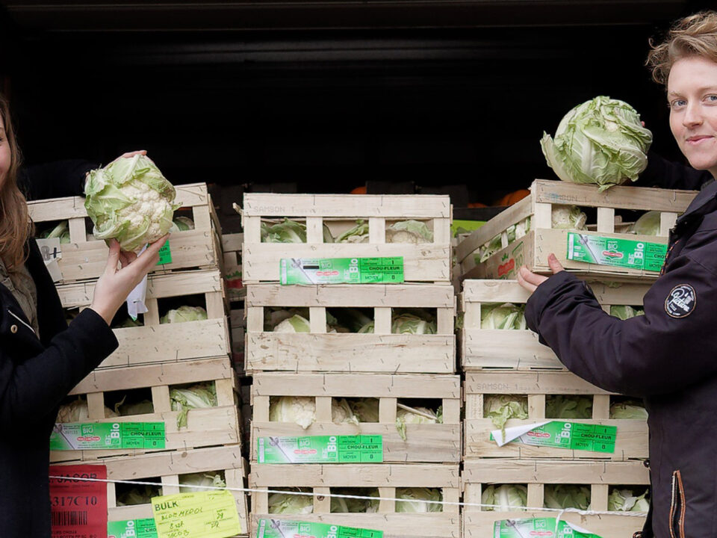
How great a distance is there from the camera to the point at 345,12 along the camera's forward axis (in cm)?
409

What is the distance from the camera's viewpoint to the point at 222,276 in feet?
10.3

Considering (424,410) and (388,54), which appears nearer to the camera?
(424,410)

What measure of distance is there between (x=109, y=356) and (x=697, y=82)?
2.25 m

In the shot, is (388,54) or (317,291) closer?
(317,291)

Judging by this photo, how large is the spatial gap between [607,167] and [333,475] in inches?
60.9

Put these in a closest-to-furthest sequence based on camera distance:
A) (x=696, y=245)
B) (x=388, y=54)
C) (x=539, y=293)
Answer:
(x=696, y=245), (x=539, y=293), (x=388, y=54)

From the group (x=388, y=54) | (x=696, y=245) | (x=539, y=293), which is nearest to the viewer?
(x=696, y=245)

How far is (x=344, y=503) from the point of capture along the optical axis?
2881 mm

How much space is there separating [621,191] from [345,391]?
1.30 metres

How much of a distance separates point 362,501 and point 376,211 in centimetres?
116

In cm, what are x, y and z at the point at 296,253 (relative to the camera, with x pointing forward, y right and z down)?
(278, -24, -6)

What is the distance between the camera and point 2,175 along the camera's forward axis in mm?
2477

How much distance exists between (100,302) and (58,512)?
0.88m

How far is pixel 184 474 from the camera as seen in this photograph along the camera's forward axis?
285 centimetres

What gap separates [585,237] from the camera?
8.87 ft

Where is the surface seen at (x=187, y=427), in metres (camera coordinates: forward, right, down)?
(2.79, -0.65, 0.60)

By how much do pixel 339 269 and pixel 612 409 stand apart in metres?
1.22

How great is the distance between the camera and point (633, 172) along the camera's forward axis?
9.03 ft

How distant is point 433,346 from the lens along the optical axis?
9.12 feet

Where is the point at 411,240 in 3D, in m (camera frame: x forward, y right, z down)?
(2.88, 0.21, -0.11)

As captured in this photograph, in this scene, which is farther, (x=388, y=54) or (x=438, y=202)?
(x=388, y=54)

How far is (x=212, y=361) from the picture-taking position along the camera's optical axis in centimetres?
280
